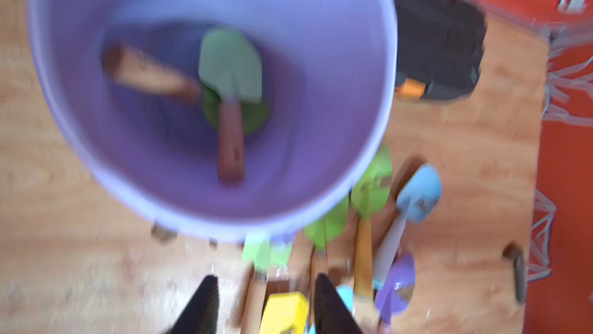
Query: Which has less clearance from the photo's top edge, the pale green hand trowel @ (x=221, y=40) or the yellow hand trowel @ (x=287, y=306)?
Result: the pale green hand trowel
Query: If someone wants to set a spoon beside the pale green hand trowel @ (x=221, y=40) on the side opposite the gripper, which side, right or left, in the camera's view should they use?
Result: left
